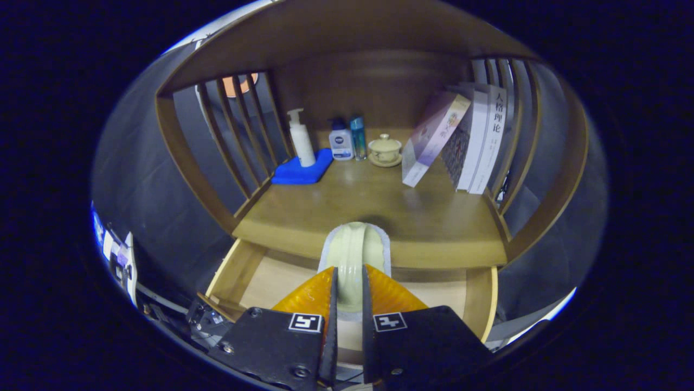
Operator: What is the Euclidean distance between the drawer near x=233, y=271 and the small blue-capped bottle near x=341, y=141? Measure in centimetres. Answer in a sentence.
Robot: It comes to 45.6 cm.
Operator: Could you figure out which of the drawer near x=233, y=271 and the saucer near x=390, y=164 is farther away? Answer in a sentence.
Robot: My answer is the saucer.
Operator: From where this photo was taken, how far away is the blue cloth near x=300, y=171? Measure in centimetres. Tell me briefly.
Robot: About 42.3 cm from the camera.
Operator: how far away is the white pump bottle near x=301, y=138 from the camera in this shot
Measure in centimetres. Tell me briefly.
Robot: Looks like 41.3 cm.
